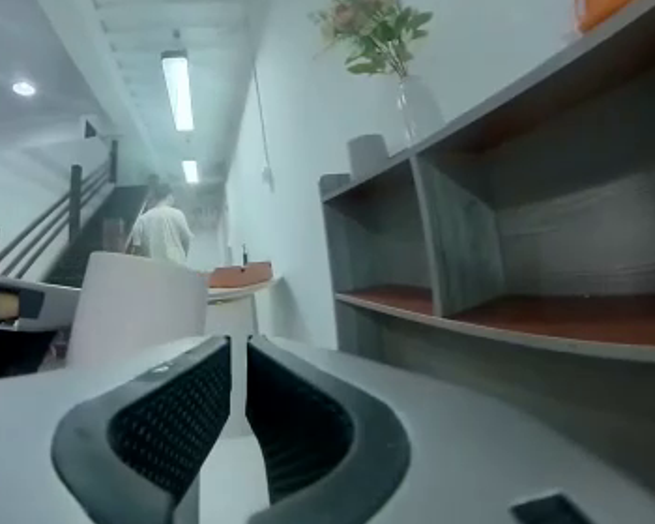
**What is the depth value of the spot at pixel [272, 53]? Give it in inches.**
Estimated at 49.0 inches.

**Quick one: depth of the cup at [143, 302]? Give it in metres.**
Approximately 0.137 metres.

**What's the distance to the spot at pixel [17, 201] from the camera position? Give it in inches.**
That's 85.8 inches.

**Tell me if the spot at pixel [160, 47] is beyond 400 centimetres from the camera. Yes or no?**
no

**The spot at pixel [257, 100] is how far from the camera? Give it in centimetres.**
Roughly 171.9 centimetres from the viewpoint.

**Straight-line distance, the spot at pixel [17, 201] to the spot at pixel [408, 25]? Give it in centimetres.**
They're about 448.9 centimetres apart.

